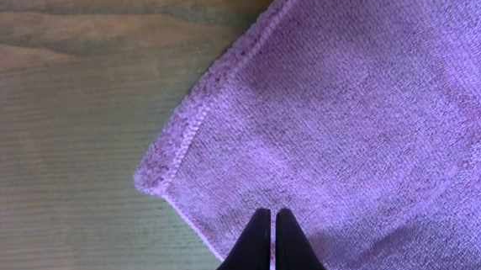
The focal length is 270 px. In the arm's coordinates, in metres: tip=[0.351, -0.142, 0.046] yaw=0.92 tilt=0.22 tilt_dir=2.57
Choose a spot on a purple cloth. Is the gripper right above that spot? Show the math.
Purple cloth: pixel (356, 121)
Where the gripper would land: (271, 168)
Gap right in the picture ~ 0.043 m
Gap up in the picture ~ 0.025 m
Picture right, in the arm's axes = (cos(yaw), sin(yaw)) = (cos(0.92), sin(0.92)) = (0.606, 0.796)
Picture up, in the arm's axes = (-sin(yaw), cos(yaw)) = (-0.796, 0.606)
Move = gap right * picture right + gap up * picture up = 0.043 * (0.606, 0.796) + 0.025 * (-0.796, 0.606) = (0.006, 0.049) m
Goal = tip + move = (0.351, -0.142) + (0.006, 0.049) = (0.357, -0.093) m
Length of the move = sqrt(0.006**2 + 0.049**2) = 0.049 m
Lined up (within 0.02 m)? 0.049 >= 0.02, so no
